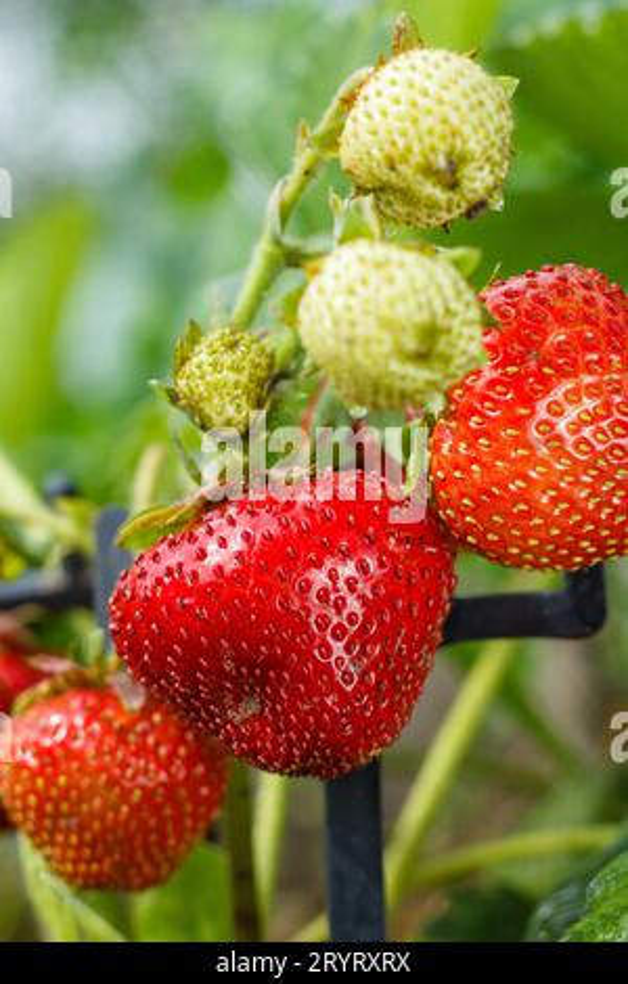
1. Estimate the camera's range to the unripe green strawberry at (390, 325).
8.3 inches
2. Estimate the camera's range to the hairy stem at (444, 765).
14.3 inches
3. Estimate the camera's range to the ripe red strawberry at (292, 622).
9.5 inches
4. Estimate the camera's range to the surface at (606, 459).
9.5 inches
